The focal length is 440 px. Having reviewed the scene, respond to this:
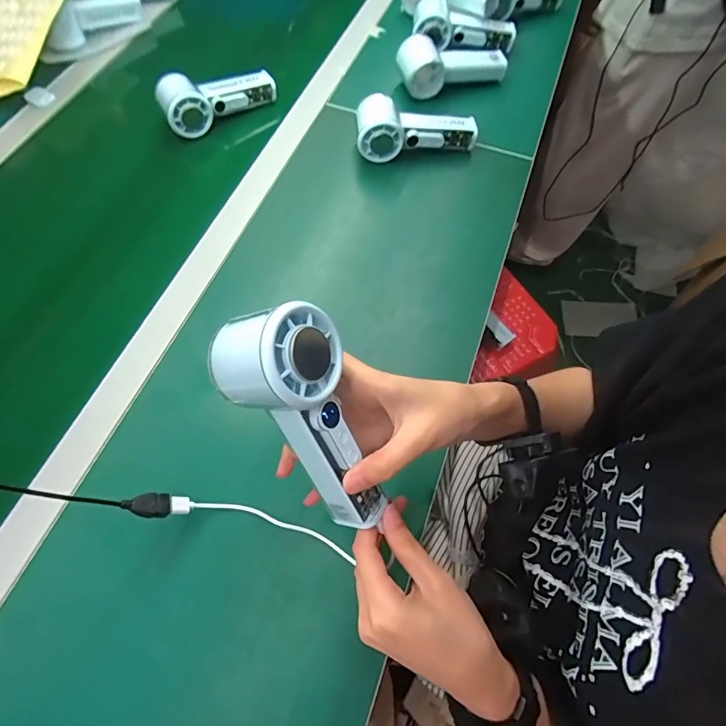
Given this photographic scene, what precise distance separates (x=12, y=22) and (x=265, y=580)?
2.711 ft

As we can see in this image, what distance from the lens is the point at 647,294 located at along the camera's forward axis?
1.448m

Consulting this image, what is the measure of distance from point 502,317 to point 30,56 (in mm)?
815

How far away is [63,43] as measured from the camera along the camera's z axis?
689 millimetres

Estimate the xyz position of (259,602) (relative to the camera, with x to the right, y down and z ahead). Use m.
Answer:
(-0.084, 0.194, 0.360)

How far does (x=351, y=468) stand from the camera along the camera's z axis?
0.879 feet

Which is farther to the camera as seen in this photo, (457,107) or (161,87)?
(457,107)

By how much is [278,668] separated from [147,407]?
0.822 ft

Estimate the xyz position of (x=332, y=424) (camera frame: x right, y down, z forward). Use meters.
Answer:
(-0.018, 0.036, 0.260)

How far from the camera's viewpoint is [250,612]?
1.176ft

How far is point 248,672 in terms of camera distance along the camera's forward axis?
341 millimetres

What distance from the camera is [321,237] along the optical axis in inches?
20.57

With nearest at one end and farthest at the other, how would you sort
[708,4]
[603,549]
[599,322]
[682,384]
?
[682,384], [603,549], [708,4], [599,322]

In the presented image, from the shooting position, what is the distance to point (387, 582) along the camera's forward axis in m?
0.268

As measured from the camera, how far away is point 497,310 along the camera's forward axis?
0.834 meters

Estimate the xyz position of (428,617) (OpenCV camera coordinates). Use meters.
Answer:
(0.039, 0.149, 0.261)

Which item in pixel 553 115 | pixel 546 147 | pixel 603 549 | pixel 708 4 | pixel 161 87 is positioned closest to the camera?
pixel 603 549

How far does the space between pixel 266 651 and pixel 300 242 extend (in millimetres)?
406

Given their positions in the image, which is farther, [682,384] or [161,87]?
[161,87]

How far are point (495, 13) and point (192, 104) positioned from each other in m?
0.547

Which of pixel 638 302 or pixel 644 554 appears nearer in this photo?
pixel 644 554

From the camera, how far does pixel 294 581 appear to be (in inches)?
14.28

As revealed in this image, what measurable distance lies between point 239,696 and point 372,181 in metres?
0.553
